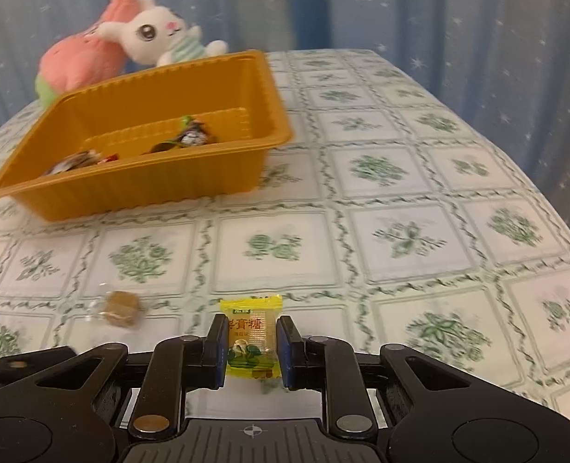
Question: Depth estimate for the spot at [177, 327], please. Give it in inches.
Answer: Roughly 7.8 in.

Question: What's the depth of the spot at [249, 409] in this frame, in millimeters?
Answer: The spot at [249, 409] sits about 159 mm away.

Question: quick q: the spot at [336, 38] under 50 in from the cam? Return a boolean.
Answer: True

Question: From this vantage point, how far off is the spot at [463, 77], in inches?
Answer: About 26.4 in.

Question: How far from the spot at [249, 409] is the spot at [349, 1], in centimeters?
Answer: roughly 75.4 cm

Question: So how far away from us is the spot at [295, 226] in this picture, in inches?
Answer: I'd estimate 10.1 in.

